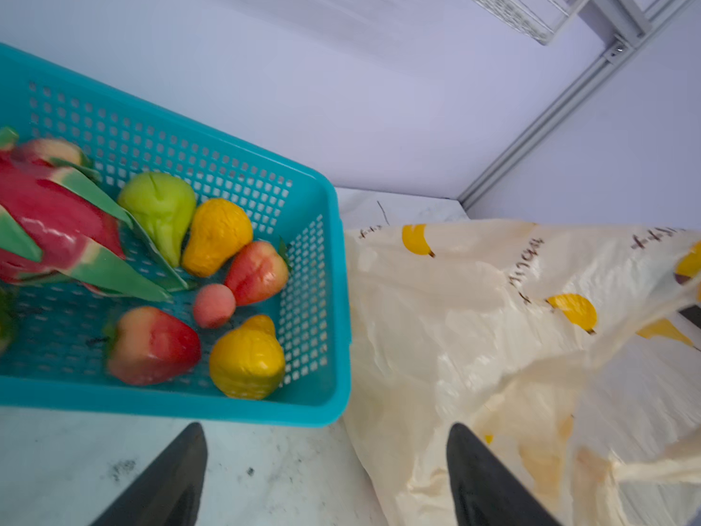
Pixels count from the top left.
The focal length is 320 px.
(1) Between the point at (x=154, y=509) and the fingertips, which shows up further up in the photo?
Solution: the fingertips
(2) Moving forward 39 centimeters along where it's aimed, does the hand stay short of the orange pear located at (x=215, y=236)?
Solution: no
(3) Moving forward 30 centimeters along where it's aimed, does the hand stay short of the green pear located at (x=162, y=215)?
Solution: no
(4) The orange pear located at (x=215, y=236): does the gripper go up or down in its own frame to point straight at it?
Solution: down
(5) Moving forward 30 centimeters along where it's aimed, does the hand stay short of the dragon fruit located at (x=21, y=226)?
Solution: no
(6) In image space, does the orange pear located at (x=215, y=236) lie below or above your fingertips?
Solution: above
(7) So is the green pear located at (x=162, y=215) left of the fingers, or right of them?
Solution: left
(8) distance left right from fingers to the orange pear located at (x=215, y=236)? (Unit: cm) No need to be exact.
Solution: left by 11 centimeters
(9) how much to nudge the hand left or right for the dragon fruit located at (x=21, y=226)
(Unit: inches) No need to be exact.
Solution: left by 8 inches
